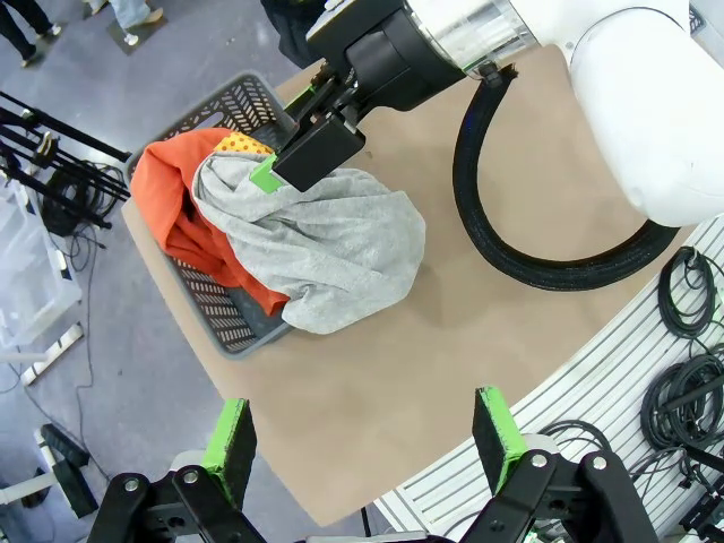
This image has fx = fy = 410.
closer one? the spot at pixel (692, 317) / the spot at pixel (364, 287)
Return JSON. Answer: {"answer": "spot at pixel (364, 287)"}
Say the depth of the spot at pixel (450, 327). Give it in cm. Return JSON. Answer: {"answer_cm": 54.1}
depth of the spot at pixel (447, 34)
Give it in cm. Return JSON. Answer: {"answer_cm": 19.3}
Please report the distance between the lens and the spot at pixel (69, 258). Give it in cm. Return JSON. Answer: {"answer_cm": 153.3}
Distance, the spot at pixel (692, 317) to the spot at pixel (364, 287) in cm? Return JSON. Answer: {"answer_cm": 72.4}
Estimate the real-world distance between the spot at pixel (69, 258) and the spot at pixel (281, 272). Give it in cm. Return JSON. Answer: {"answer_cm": 168.7}
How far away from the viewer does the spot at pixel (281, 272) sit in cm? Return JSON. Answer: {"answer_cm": 40.2}
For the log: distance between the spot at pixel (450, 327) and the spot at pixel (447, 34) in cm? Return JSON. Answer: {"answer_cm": 40.9}
